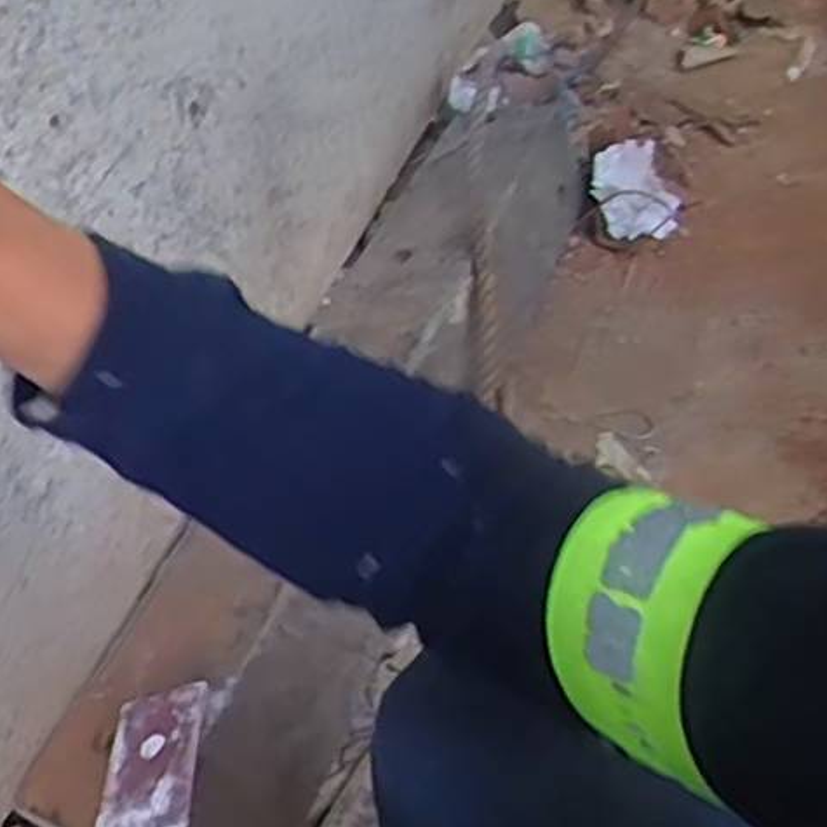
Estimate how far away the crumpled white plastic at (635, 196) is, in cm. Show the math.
Edge pixels: (633, 139), (633, 241)
Physical size: about 13.7 cm
Size in the image = 241 - 139 = 102 px
Focal length: about 990 px
Distance = focal length * physical size / size in the image = 990 * 13.7 / 102 = 133.0 cm
